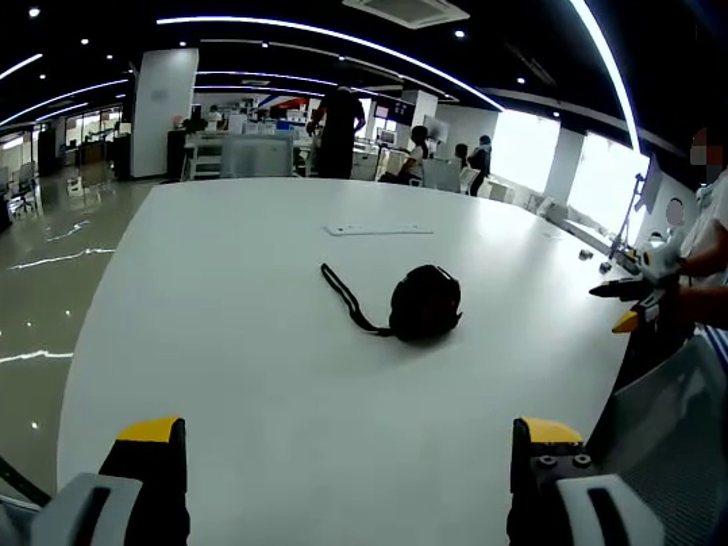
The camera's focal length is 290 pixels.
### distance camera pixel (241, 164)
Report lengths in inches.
57.8 inches

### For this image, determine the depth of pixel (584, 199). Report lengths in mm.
3946 millimeters

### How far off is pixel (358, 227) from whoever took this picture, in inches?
26.3 inches

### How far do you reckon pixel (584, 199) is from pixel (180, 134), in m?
7.188 meters

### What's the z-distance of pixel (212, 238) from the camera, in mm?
487 millimeters

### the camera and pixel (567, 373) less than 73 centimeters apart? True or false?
True

